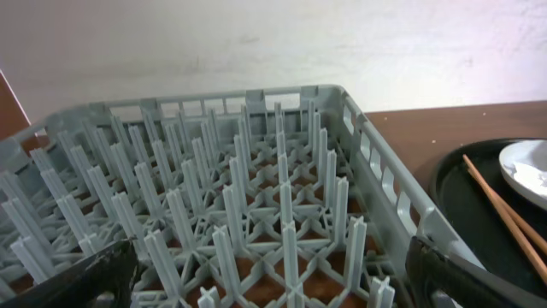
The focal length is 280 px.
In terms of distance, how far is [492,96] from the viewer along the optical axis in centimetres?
60.4

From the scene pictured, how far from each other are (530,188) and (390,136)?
218 millimetres

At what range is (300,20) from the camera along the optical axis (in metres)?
0.527

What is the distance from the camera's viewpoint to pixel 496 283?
0.063m

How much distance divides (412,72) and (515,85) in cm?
23.5

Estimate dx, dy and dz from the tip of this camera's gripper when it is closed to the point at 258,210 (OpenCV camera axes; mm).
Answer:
(-18, 35, 245)

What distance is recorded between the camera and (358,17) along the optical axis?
524mm

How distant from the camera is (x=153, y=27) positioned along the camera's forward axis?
532mm

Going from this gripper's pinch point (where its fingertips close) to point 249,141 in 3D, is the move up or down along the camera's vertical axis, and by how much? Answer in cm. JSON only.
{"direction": "up", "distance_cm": 5.6}

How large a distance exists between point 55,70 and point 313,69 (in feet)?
1.754

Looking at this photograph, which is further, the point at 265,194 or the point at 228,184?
the point at 228,184

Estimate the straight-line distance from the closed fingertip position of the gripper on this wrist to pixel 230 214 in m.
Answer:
0.181

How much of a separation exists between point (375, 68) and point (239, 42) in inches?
11.13

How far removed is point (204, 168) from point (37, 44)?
46.1 centimetres

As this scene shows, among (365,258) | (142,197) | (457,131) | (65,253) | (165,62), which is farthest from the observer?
(165,62)

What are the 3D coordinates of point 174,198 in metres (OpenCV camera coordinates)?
(-0.092, 0.041, 0.259)

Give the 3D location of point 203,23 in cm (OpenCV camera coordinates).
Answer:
(-13.4, -25.1, 52.9)

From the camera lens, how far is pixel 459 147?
426 millimetres

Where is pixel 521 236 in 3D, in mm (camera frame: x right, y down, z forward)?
(256, 85, 284)

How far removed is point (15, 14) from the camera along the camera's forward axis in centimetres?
51.9

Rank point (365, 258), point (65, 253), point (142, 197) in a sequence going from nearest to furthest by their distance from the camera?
point (365, 258) → point (65, 253) → point (142, 197)

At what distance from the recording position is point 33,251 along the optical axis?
0.889 ft

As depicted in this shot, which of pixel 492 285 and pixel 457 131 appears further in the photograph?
pixel 457 131

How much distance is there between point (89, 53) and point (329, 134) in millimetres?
504

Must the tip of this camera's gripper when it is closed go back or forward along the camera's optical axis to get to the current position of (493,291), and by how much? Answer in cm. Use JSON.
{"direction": "back", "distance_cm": 3.5}

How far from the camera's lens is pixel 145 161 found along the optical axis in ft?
1.410

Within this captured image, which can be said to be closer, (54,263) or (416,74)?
(54,263)
